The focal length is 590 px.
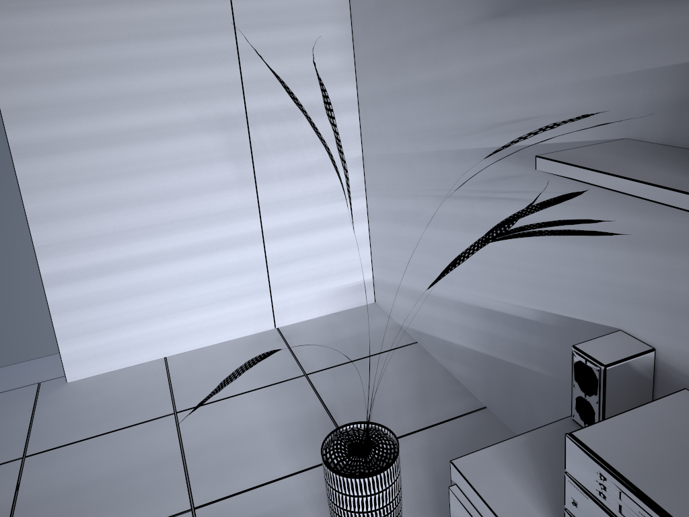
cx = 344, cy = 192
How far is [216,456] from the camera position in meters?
2.31

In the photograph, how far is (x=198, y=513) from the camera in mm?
2040

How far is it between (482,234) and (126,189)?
66.1 inches

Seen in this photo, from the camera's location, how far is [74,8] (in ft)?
8.50

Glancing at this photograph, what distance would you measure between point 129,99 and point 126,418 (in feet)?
4.69

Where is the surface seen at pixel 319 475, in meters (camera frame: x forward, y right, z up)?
(2.16, -0.09, -1.03)

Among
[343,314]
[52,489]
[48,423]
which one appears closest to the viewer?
[52,489]

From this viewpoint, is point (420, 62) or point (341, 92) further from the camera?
point (341, 92)

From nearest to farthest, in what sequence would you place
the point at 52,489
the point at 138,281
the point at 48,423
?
the point at 52,489 → the point at 48,423 → the point at 138,281

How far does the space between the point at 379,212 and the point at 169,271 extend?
44.2 inches

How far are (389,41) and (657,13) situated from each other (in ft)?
4.75

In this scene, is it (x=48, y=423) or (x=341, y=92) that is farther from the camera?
(x=341, y=92)

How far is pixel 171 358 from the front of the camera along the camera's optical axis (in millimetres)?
3065

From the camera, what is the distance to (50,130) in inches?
105

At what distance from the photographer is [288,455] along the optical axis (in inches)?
89.7

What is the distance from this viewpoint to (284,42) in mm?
2954

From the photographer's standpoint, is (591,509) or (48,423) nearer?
(591,509)

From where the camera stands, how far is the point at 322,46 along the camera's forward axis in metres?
3.03

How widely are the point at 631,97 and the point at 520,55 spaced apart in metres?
0.45

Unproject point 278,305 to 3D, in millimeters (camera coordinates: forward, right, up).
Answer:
(3252, -363, -618)

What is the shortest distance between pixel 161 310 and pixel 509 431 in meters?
1.76

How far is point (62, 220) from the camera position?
2.76 metres

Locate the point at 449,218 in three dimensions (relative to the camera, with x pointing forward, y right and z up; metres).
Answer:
(2.46, 0.43, -0.11)
